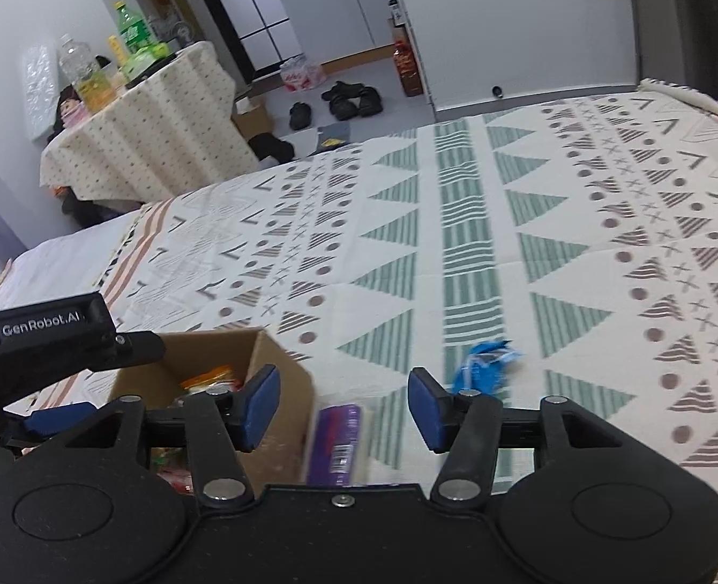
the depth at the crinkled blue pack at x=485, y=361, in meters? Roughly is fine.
Approx. 0.29 m
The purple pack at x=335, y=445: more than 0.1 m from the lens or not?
Yes
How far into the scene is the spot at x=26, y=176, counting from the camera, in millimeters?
Approx. 1208 mm
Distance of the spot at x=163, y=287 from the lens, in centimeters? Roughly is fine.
Approx. 56 cm
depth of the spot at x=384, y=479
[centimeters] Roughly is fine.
Approx. 27 cm
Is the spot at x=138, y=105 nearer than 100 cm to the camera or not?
Yes
